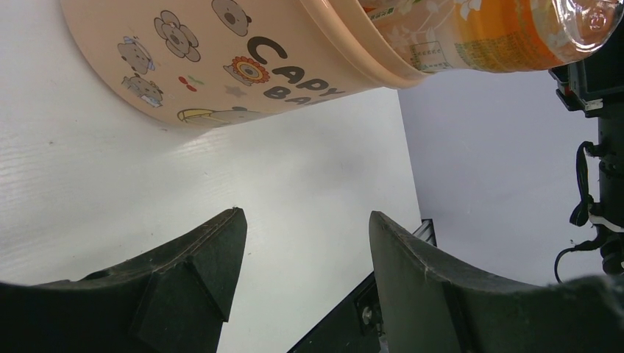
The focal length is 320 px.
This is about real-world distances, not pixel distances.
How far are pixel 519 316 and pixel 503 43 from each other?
4.74 inches

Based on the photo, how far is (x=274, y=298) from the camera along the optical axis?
41.0cm

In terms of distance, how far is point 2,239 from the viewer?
8.69 inches

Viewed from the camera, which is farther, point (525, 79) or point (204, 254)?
point (525, 79)

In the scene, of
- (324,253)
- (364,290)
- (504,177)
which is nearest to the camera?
(324,253)

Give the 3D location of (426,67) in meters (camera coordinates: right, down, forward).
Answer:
(0.061, -0.063, 0.176)

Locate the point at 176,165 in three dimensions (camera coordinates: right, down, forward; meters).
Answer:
(-0.143, -0.015, 0.324)

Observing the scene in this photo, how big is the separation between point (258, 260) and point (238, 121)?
0.187 metres

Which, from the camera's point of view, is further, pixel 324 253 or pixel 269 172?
pixel 324 253

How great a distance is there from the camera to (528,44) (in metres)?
0.121

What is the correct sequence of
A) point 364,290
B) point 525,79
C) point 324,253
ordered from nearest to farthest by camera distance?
point 324,253 < point 364,290 < point 525,79

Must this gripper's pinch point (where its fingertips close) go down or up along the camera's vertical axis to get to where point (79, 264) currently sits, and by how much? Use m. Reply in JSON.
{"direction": "down", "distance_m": 0.051}

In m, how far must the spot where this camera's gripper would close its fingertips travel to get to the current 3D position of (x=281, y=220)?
0.288

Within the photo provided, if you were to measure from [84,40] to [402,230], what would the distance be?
0.278m

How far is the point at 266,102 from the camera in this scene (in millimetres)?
229

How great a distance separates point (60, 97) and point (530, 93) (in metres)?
0.799

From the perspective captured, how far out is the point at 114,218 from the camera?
0.904ft

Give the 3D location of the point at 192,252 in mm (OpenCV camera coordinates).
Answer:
(-36, 21, 91)

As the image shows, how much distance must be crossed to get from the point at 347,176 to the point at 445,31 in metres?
0.430

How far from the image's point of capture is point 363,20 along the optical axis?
0.141 meters

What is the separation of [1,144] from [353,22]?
25.8 centimetres

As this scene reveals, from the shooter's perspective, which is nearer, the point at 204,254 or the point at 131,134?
the point at 204,254

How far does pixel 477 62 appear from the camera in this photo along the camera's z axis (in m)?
0.143

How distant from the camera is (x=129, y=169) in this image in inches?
11.38

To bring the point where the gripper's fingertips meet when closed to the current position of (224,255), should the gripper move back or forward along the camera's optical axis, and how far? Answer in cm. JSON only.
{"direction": "back", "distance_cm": 3.1}

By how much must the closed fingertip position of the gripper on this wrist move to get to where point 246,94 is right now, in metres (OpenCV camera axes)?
(-0.043, -0.075, 0.068)

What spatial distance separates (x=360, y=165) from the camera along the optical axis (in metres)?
0.606
